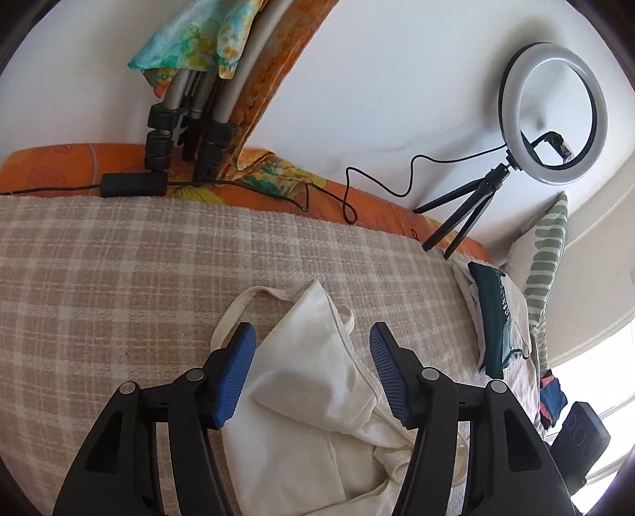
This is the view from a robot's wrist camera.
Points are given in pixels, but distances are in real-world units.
distance from the point at <110, 182> to the point at <433, 124> is roughly 38 cm
The depth at the point at <237, 178> is 23 cm.
Measured from the camera, the farther of the point at <110, 182> and the point at <133, 348> is the point at <110, 182>.
